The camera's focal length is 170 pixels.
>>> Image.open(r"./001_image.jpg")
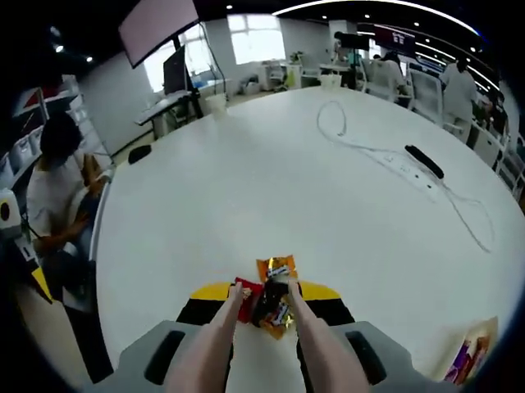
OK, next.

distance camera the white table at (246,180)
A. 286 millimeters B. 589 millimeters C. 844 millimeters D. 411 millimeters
A

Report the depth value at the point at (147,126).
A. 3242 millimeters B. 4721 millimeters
A

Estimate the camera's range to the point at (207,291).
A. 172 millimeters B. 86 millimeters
B

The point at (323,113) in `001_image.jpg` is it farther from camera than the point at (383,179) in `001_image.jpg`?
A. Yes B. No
A

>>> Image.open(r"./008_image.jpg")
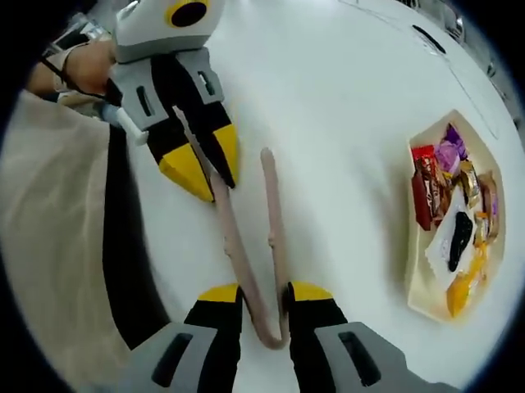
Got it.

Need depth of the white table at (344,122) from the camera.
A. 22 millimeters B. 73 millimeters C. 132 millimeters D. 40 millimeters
C

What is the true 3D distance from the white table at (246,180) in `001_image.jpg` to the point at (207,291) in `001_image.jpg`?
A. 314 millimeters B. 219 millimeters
B

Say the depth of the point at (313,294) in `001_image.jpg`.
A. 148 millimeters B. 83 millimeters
B

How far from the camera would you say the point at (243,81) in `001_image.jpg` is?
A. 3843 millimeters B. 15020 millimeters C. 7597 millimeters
A

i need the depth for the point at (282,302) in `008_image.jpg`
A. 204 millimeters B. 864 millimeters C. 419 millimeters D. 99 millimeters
D

